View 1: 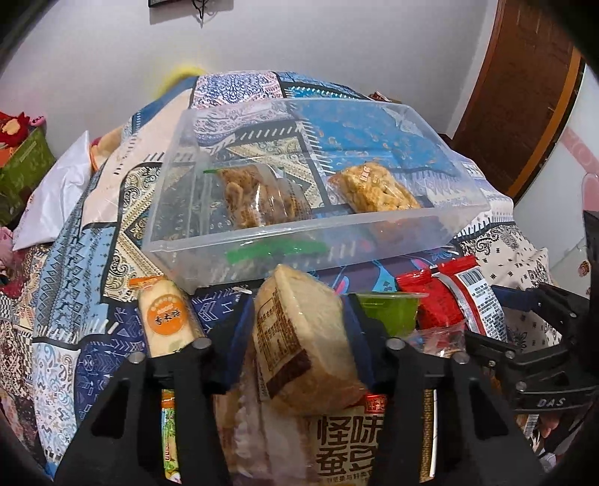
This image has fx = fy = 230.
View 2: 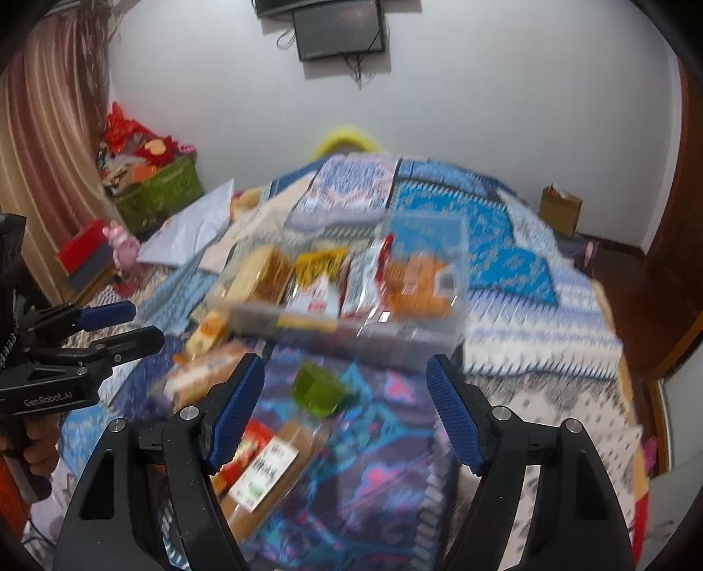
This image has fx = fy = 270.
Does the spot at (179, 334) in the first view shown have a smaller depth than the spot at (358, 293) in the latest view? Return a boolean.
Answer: true
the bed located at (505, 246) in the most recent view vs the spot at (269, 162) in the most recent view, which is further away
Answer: the spot at (269, 162) in the most recent view
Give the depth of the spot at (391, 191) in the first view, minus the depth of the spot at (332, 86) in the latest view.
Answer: -83.5 centimeters
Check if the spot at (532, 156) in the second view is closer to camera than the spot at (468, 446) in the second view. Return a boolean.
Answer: false
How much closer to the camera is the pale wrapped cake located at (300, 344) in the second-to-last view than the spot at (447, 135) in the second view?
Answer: 99.3 centimeters
